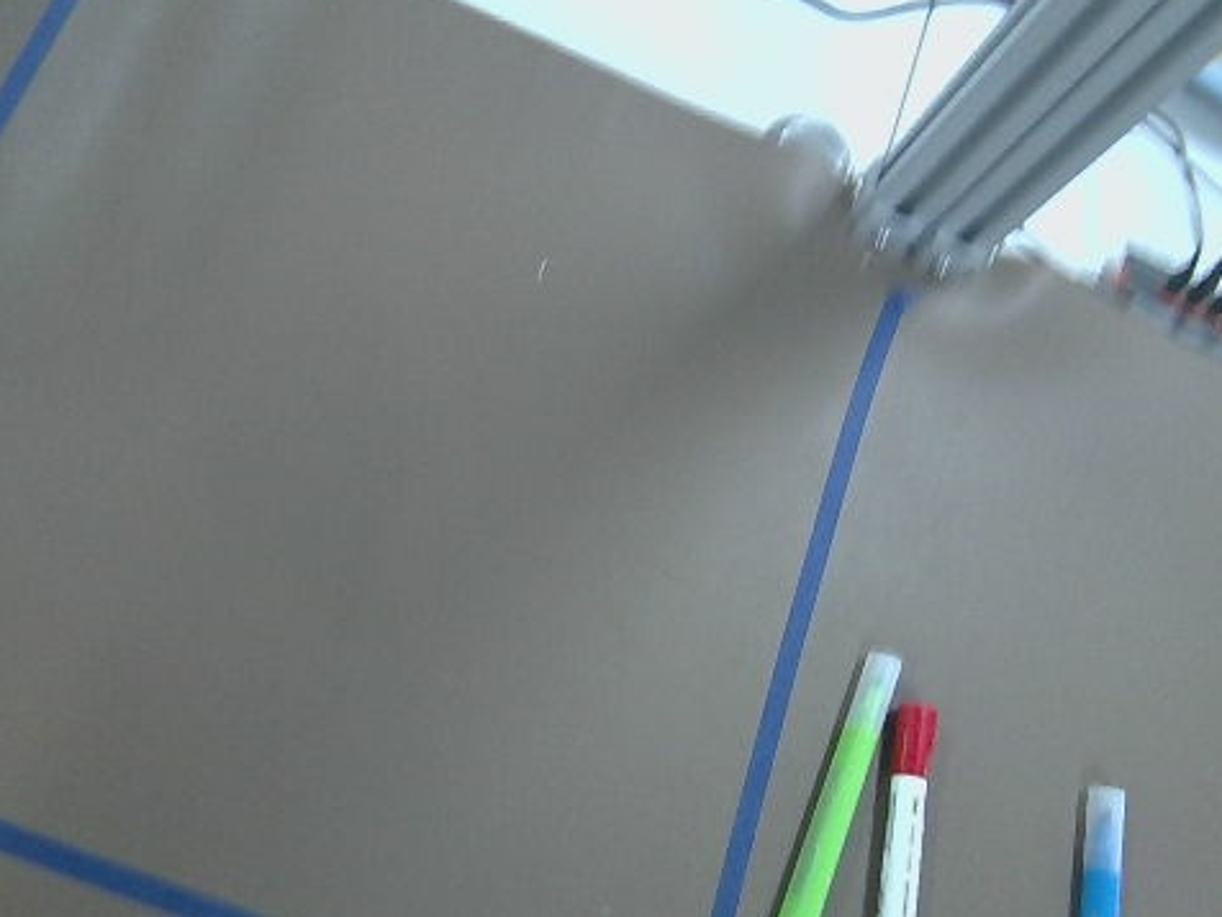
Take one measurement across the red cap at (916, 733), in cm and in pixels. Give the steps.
Real span ≈ 2.9 cm
Edges: (916, 705), (916, 774)
Apparent span = 774 − 705 = 69 px
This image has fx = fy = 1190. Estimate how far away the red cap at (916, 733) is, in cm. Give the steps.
Depth = focal length × real span ÷ apparent span = 1190 × 2.9 ÷ 69 = 50.0 cm
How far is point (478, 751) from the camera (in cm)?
47.7
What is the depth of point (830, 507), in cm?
53.9
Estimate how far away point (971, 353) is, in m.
0.575
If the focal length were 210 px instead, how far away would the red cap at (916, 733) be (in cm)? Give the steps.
Depth = focal length × real span ÷ apparent span = 210 × 2.9 ÷ 69 = 8.8 cm
